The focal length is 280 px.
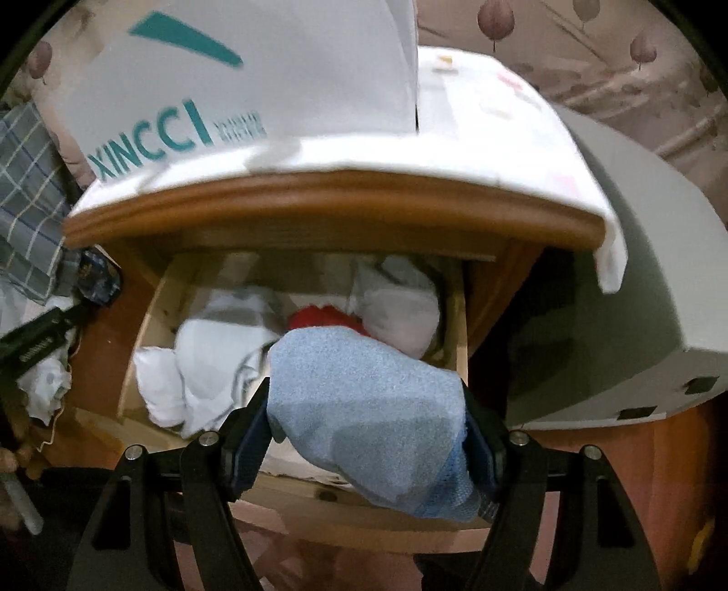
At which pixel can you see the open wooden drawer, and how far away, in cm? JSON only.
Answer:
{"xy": [460, 328], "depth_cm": 23.3}

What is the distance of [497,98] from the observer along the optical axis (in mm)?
158

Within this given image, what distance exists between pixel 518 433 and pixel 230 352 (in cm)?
23.4

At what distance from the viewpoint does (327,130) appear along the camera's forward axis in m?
0.122

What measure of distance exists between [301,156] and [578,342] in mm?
292

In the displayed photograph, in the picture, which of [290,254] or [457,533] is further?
[290,254]

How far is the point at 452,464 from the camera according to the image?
7.7 centimetres

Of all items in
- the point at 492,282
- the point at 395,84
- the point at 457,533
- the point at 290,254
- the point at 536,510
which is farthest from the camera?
the point at 290,254

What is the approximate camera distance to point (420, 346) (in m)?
0.261

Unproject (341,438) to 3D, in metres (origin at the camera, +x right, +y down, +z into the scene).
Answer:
(-0.007, 0.044, 0.087)

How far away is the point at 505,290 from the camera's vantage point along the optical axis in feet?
0.656

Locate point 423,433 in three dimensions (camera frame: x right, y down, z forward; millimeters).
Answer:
(20, 40, 83)

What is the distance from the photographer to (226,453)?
2.61 inches

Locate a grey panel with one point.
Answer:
[637, 273]

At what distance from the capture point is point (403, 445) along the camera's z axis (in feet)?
0.270

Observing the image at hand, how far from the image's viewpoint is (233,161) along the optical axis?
123 mm

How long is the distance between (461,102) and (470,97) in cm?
1.9

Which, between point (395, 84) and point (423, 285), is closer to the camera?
point (395, 84)

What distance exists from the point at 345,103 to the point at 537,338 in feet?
1.164
